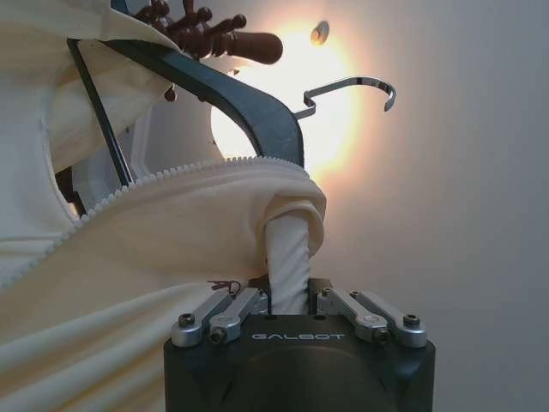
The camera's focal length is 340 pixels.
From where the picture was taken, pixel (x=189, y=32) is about 76.9 cm away.
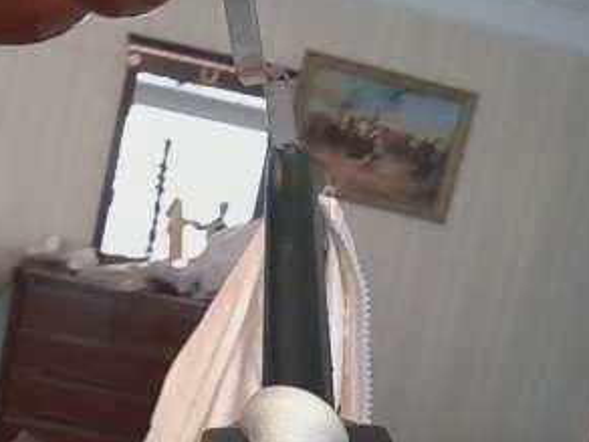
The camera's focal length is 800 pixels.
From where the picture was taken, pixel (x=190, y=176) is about 348.8 cm away.
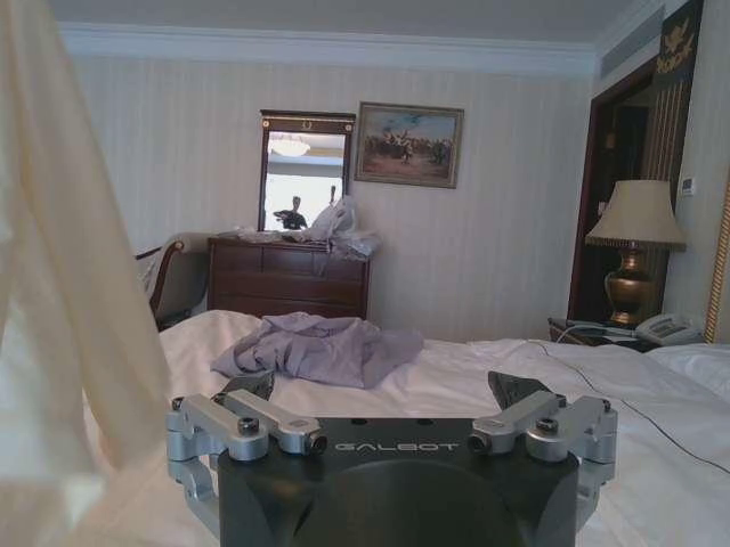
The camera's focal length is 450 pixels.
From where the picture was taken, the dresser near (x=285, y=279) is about 316.2 cm away.
